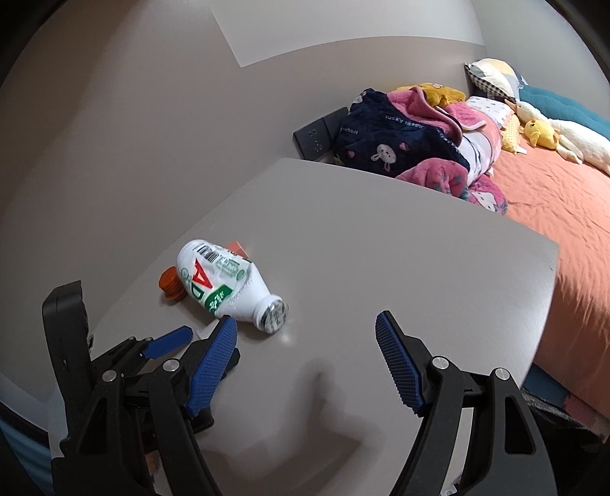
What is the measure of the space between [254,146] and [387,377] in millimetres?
443

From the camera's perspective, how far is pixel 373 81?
1.677ft

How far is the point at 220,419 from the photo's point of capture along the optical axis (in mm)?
155

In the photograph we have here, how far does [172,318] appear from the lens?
0.261m

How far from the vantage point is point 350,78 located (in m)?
0.467

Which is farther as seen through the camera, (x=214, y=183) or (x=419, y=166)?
(x=214, y=183)

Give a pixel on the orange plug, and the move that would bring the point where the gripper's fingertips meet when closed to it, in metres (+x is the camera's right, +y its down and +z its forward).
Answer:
(172, 286), offset (-0.172, 0.001, 0.132)

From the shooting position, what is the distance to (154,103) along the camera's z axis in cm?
26.3

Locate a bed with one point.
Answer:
[564, 214]

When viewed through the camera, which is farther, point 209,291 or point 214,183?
point 214,183

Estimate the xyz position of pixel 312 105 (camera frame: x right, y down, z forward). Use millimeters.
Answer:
(13, -342, 449)

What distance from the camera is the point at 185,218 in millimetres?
396

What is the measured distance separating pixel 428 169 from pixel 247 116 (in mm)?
340

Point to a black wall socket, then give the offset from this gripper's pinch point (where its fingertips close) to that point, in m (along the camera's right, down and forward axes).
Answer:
[317, 137], offset (0.023, -0.309, 0.358)

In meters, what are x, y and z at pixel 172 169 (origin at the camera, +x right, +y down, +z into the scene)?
(-0.235, -0.153, 0.342)

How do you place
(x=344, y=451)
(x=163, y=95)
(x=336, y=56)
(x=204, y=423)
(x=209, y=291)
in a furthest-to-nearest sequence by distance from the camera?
1. (x=336, y=56)
2. (x=163, y=95)
3. (x=209, y=291)
4. (x=204, y=423)
5. (x=344, y=451)

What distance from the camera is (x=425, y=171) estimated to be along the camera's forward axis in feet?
1.047

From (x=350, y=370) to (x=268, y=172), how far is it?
1.305 ft

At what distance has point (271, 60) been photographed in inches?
13.45
